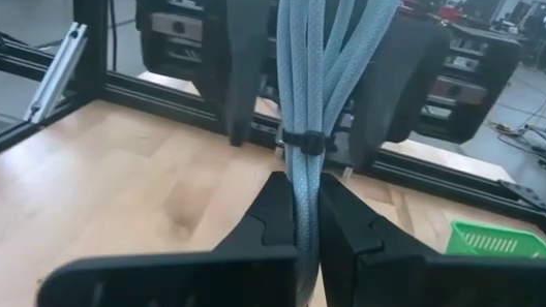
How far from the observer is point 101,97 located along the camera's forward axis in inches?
20.13

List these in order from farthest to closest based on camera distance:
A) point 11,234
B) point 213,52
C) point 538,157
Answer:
point 538,157 → point 11,234 → point 213,52

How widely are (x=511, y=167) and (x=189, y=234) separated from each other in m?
3.414

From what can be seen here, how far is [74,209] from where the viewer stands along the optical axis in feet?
1.060

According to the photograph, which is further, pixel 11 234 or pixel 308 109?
pixel 11 234

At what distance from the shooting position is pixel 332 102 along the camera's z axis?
0.098m

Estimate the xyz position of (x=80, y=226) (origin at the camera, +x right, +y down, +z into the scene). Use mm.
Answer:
(-176, 67, 308)

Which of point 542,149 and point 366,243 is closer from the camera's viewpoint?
point 366,243

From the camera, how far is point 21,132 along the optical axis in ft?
1.295

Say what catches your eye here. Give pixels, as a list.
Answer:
- dark tie [310,144]

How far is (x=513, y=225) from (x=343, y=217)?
54.1 centimetres

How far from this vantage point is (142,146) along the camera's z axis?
1.431ft

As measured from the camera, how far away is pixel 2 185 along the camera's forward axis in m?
0.326

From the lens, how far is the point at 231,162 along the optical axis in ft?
1.498

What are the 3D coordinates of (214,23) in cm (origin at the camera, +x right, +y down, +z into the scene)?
(-2.6, -5.9, 15.0)

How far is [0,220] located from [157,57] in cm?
23.6

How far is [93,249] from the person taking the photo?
0.956 feet
